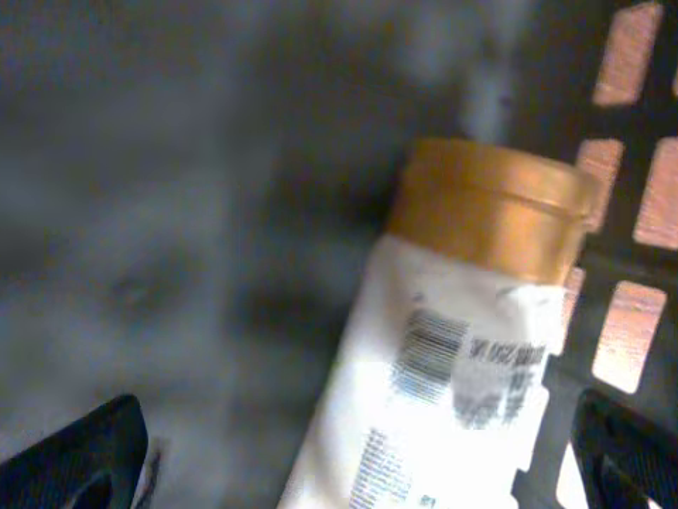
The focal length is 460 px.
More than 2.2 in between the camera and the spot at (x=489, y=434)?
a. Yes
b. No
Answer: a
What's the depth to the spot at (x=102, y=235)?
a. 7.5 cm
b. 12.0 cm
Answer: b
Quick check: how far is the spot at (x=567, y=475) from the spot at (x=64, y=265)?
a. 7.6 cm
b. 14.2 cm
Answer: b
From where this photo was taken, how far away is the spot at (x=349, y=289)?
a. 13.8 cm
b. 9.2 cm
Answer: a
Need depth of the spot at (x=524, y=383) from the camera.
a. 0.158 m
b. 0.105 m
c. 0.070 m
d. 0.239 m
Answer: b
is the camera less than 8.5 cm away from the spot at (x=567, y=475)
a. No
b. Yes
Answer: a
